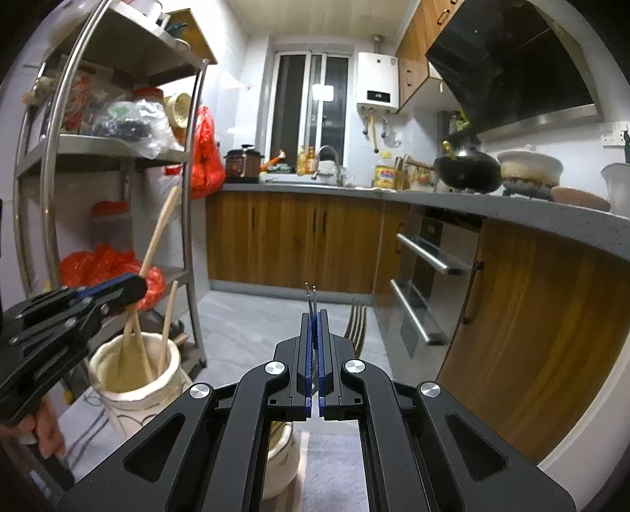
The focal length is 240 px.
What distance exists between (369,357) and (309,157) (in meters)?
1.664

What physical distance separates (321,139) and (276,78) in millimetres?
829

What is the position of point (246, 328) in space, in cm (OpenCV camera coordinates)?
(-39.0, 38.7, 130.6)

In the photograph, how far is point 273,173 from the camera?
2.033 m

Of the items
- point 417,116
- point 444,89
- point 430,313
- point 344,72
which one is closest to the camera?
point 430,313

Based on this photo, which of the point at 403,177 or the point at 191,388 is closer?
the point at 191,388

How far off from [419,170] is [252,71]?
167.8 centimetres

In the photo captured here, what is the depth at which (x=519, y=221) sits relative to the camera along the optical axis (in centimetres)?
28.7

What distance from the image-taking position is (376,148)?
1869 mm

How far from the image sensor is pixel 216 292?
170.5 centimetres

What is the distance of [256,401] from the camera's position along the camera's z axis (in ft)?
0.206

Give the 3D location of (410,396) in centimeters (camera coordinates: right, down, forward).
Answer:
(3.3, 4.7, 7.0)

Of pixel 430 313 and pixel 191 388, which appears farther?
pixel 430 313

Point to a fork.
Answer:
(312, 301)

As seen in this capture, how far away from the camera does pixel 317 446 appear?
0.205m

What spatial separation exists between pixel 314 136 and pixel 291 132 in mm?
221

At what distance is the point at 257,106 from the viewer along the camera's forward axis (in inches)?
68.21

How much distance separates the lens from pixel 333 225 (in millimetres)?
1537

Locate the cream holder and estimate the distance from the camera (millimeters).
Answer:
[134,378], 151 millimeters
